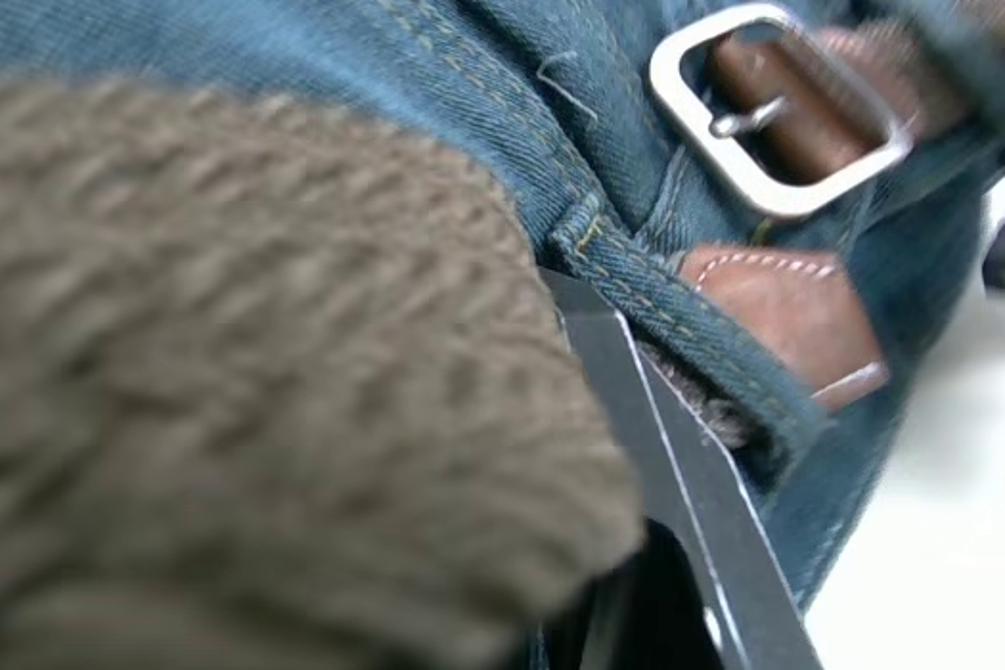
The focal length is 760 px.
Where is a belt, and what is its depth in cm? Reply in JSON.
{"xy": [835, 106], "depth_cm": 17.2}
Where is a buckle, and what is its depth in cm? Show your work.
Position in the image: (711, 134)
Edges: (700, 21), (848, 191)
Apparent size = sqrt((848 - 700)**2 + (191 - 21)**2) = 225 px
Physical size ~ 4.9 cm
Depth = focal length * physical size / apparent size = 760 * 4.9 / 225 = 16.6 cm
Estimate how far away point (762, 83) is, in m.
0.166
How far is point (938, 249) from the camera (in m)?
0.205
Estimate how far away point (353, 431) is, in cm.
6.2
